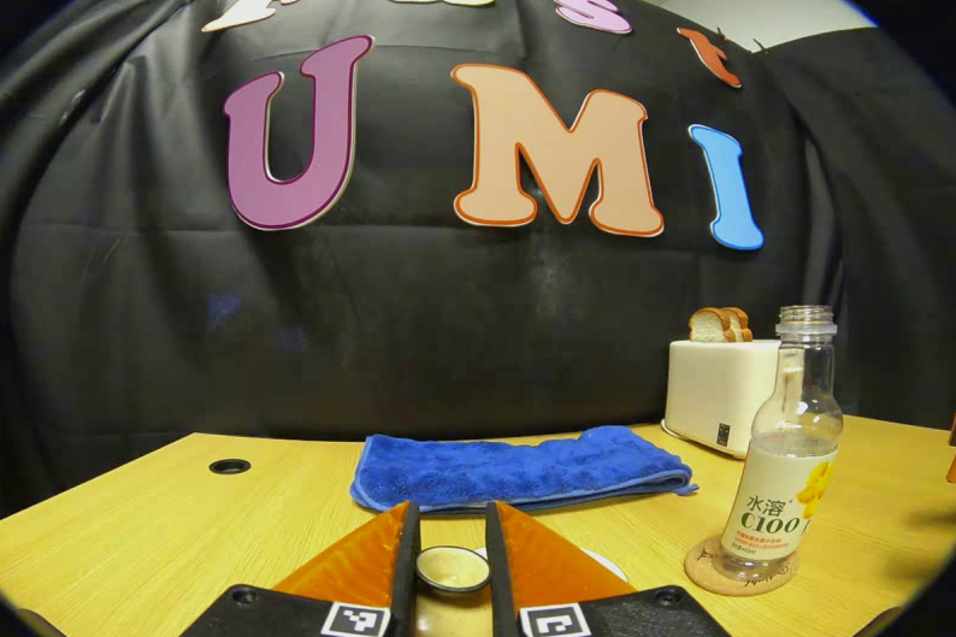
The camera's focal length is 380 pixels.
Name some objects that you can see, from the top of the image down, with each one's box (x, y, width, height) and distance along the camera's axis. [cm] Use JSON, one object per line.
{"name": "colourful letter sign", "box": [224, 35, 149, 195], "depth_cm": 45.9}
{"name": "colourful letter sign", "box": [452, 64, 211, 173], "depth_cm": 45.6}
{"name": "colourful letter sign", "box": [689, 124, 76, 126], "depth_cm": 53.7}
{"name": "bread slice", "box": [689, 307, 49, 35], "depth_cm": 46.0}
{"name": "white toaster", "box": [662, 340, 118, 119], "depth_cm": 41.4}
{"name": "blue towel", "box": [350, 426, 347, 87], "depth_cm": 34.2}
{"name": "round wooden coaster", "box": [684, 536, 115, 60], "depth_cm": 18.1}

